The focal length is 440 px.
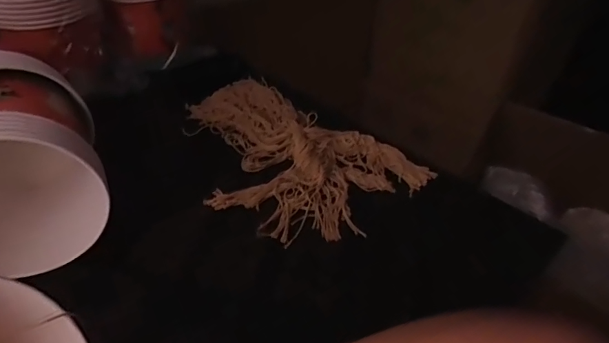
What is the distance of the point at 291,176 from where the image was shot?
570 millimetres

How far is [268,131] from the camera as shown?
25.03 inches

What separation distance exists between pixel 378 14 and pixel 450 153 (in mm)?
570

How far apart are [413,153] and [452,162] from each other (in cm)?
18.0

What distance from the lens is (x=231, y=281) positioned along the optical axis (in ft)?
1.650

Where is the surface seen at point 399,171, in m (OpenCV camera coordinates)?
(0.127, 0.000, 0.591)

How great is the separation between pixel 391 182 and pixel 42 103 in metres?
0.415

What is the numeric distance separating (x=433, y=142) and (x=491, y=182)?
0.573 m

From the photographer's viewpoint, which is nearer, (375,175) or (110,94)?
(375,175)

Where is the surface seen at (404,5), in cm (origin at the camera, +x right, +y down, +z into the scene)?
(30.6, -50.6, 135.0)

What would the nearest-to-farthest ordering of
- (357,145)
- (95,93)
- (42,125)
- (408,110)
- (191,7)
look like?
(42,125) < (357,145) < (95,93) < (191,7) < (408,110)

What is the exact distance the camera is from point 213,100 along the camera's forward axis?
0.716 meters

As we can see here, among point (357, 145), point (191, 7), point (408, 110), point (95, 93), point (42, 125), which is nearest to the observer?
point (42, 125)

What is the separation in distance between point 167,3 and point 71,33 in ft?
0.514

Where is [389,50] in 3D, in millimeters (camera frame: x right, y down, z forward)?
(274, -389, 1422)

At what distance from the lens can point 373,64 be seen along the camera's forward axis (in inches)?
60.78

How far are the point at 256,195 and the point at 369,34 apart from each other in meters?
1.172

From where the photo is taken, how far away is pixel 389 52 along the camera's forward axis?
142.3cm

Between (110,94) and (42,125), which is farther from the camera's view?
(110,94)

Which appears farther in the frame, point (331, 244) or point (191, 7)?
point (191, 7)

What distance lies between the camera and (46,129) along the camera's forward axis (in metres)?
0.420

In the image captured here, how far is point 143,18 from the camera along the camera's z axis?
0.739 m

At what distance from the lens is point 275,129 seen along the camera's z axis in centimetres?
63.7
